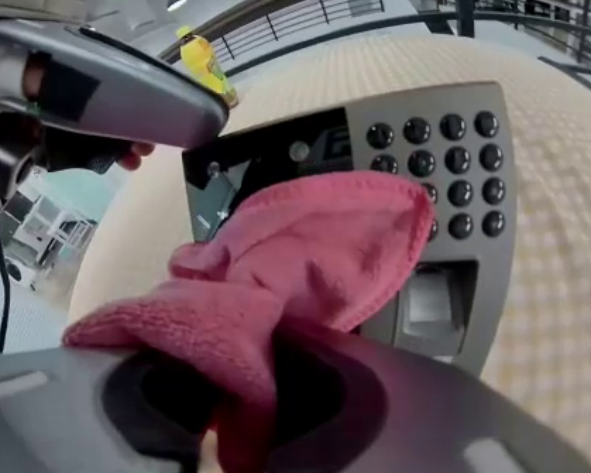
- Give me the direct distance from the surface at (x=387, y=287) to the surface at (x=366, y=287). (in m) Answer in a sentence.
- Taking depth into account, the surface at (x=387, y=287) and the surface at (x=366, y=287) are 0.008 m apart.
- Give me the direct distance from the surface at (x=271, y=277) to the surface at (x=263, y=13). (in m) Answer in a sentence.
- Taking depth into account, the surface at (x=271, y=277) and the surface at (x=263, y=13) are 0.987 m apart.
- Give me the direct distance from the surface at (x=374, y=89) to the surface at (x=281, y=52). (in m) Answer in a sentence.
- Taking depth into account, the surface at (x=374, y=89) and the surface at (x=281, y=52) are 0.666 m apart.
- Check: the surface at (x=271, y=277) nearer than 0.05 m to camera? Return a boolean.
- false
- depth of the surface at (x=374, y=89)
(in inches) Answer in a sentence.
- From the lens, the surface at (x=374, y=89) is about 11.3 in away.
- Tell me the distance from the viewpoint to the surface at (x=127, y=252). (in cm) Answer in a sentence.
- From where the picture was taken, the surface at (x=127, y=252) is about 29.5 cm away.
